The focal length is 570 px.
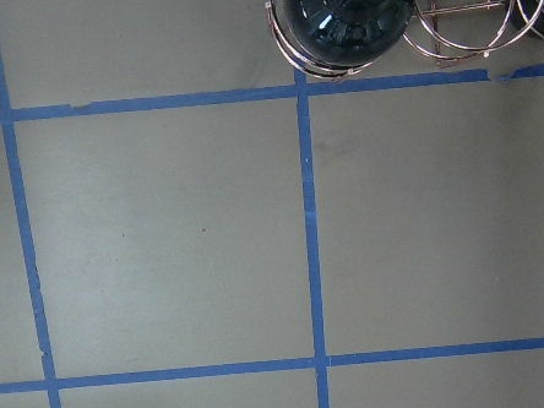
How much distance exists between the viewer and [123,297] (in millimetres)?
502

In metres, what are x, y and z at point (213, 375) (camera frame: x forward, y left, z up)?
(0.512, 0.053, -0.156)

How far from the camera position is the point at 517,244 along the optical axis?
483 mm

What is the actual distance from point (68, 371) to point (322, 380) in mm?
231

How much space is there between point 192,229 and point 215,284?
0.172ft

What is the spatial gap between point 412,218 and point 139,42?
10.59 inches

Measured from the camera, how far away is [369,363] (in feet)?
1.655

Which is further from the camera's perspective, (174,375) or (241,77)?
(174,375)

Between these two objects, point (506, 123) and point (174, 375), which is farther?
point (174, 375)

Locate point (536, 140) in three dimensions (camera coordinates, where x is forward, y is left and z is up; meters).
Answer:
(0.470, -0.222, 0.054)

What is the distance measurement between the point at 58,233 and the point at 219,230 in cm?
13.9

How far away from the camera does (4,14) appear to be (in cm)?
47.0

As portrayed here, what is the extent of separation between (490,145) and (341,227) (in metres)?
0.143

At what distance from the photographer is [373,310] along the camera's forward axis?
1.629 feet

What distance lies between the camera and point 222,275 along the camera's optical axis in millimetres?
496

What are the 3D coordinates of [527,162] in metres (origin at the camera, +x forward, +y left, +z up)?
(0.472, -0.217, 0.036)

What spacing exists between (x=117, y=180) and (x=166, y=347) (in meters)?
0.154

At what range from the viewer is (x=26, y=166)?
1.601 ft

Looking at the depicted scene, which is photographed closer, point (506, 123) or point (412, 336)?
point (506, 123)

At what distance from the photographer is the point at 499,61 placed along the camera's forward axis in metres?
0.461

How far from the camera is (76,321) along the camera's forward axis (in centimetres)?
50.7
